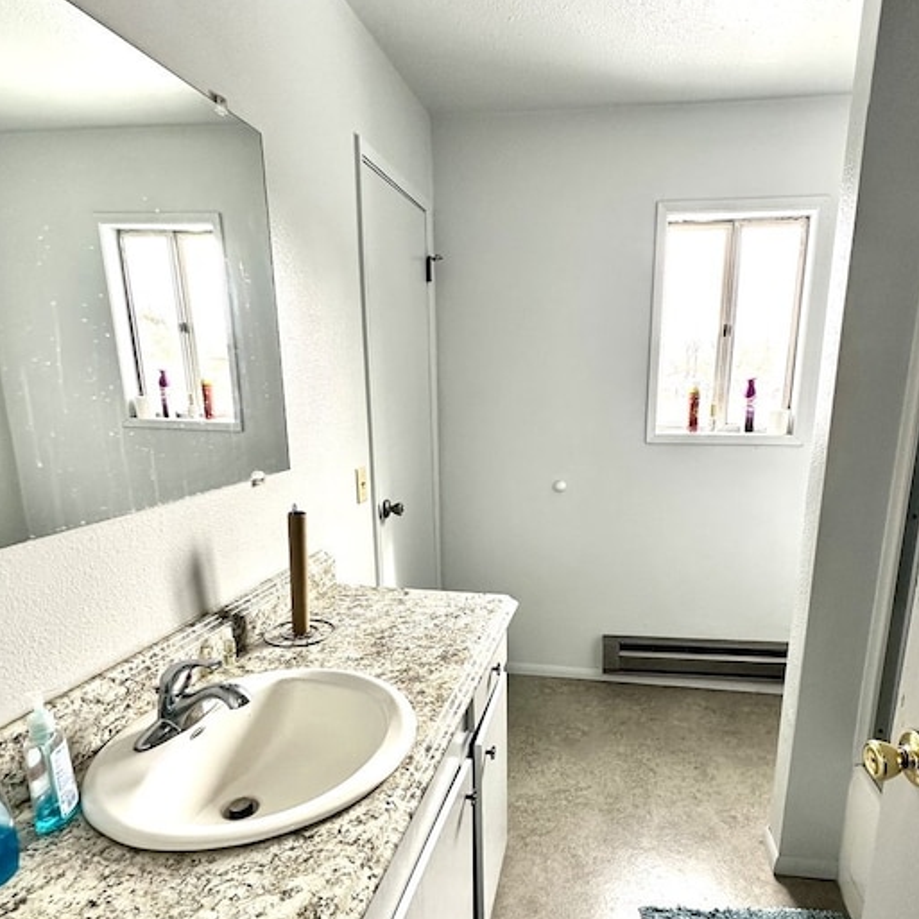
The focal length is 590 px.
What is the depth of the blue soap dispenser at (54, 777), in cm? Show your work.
Endpoints: (39, 701), (58, 831)
Physical size ≈ 16.0 cm
Size in the image = √((58 − 39)² + (831 − 701)²) = 131 px
Distance = focal length × physical size / size in the image = 590 × 16.0 / 131 = 72.1 cm
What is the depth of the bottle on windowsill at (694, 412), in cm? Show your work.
Endpoints: (694, 386), (691, 433)
Physical size ≈ 20.9 cm
Size in the image = √((694 − 691)² + (433 − 386)²) = 47 px
Distance = focal length × physical size / size in the image = 590 × 20.9 / 47 = 262.4 cm
